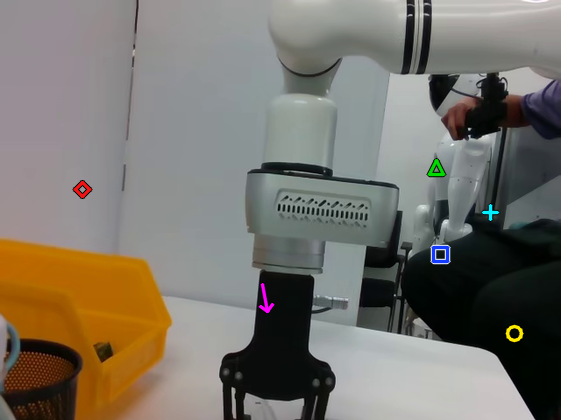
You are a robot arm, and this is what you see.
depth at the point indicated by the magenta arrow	41 cm
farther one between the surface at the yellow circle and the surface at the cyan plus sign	the surface at the cyan plus sign
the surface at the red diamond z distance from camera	76 cm
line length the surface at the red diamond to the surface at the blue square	81 cm
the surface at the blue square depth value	122 cm
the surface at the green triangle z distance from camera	208 cm
